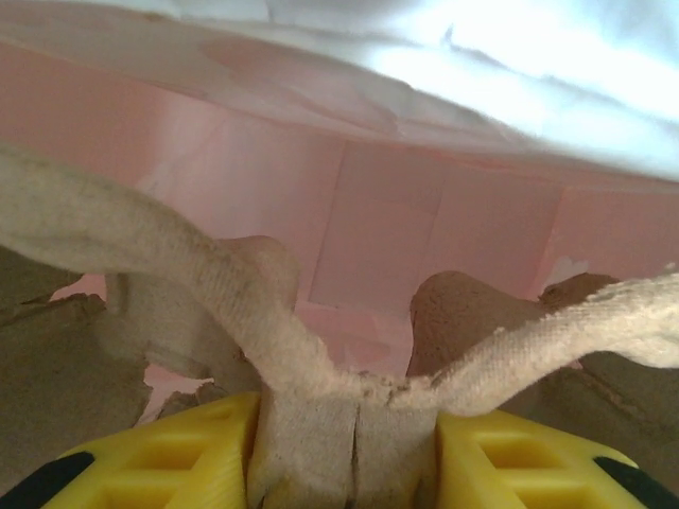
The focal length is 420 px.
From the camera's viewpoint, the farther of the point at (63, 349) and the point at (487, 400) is the point at (63, 349).
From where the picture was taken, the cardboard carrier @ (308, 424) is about 6.3 centimetres away.
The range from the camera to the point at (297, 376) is 6.2 centimetres.
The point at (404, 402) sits 6.3 centimetres from the camera.
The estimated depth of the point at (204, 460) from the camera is 6.2 centimetres.
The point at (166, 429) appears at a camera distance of 7.1 centimetres.
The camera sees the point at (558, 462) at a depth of 6.2 centimetres.
